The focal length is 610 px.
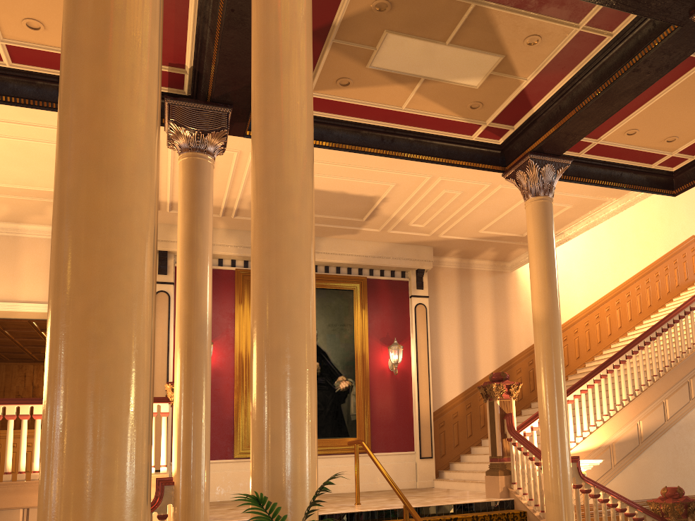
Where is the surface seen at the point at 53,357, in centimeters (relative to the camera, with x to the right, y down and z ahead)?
(-99, 33, 215)

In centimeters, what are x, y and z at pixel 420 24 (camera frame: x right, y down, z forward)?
(68, -219, 621)

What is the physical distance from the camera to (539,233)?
25.7 ft

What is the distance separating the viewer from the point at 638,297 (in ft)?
47.4

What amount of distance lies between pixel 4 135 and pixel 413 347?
293 inches

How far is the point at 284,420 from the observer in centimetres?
305

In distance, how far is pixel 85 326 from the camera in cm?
216

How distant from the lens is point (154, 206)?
251 cm

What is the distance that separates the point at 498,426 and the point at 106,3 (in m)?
7.18

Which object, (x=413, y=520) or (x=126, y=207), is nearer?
(x=126, y=207)

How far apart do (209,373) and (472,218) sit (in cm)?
636

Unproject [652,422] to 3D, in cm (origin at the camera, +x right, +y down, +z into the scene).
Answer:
(483, 251, 905)

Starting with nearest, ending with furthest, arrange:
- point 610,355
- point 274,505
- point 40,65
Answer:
point 274,505 < point 40,65 < point 610,355

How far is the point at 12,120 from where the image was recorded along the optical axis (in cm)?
799

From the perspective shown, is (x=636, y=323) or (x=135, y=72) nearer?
(x=135, y=72)

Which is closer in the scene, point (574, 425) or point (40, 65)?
point (40, 65)

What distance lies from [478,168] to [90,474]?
23.4 ft

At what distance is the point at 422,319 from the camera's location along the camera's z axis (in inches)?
483

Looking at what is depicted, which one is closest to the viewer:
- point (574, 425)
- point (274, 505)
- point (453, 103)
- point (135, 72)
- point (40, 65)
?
point (274, 505)

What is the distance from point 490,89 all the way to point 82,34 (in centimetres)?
545

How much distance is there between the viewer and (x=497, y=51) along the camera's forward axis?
6.57 metres

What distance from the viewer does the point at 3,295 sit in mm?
10654

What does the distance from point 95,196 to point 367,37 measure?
4.62 m
